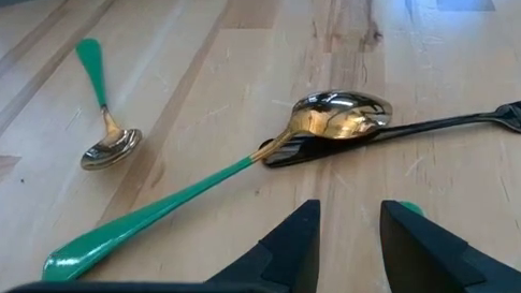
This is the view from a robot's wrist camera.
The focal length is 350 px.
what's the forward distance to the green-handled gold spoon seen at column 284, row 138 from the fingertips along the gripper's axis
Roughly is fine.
That'd be 8 cm.
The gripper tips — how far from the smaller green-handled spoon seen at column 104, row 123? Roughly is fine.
Looks like 19 cm.
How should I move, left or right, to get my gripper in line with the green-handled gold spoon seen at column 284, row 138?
That's left.
